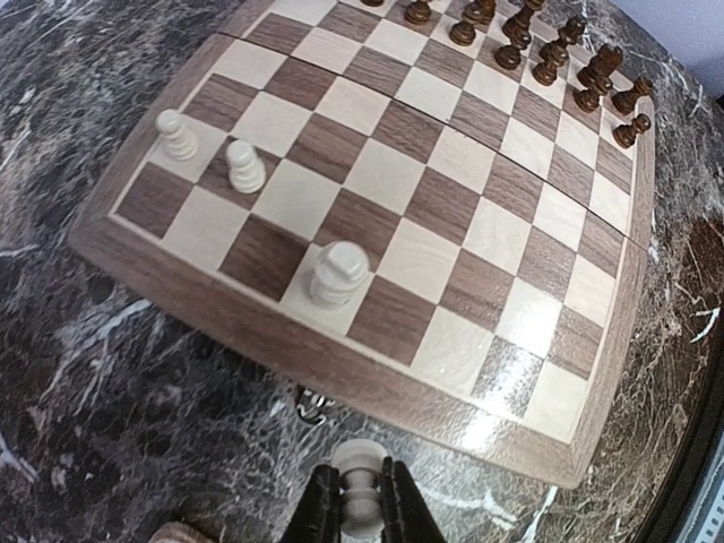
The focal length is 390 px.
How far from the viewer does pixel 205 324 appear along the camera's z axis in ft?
0.51

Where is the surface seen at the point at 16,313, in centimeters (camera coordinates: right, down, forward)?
(-19.4, 2.4, 16.5)

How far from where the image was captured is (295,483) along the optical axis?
0.17m

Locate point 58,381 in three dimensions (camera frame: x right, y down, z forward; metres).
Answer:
(-0.158, 0.059, 0.162)

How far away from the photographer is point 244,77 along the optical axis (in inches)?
7.11

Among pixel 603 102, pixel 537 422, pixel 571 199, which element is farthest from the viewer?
pixel 603 102

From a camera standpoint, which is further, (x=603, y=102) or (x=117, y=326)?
(x=603, y=102)

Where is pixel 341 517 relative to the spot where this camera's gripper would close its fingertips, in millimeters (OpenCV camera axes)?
(-5, -3, -23)

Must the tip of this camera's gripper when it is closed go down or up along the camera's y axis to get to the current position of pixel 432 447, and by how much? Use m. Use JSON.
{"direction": "down", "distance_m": 0.033}

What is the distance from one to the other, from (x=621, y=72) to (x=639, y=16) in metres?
0.14

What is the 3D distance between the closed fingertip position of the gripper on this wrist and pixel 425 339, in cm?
8.1

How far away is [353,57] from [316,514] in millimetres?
207

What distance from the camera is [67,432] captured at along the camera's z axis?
15.7 centimetres

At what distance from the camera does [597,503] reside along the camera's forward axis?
178mm

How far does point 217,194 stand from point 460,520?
204 millimetres

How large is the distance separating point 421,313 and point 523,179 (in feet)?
0.30

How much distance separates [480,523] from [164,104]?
0.908ft

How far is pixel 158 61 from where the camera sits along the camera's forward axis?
0.21m

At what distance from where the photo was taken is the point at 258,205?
16.7 cm

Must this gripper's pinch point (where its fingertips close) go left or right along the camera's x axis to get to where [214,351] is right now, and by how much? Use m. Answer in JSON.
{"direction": "left", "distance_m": 0.069}

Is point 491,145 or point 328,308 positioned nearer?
point 328,308

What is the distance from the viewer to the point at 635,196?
7.67 inches

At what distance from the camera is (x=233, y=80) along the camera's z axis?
18.0cm

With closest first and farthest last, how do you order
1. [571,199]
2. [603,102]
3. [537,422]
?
1. [537,422]
2. [571,199]
3. [603,102]

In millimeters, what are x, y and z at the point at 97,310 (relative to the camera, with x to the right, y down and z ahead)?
(-133, 20, 173)

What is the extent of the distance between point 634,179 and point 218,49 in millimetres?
263
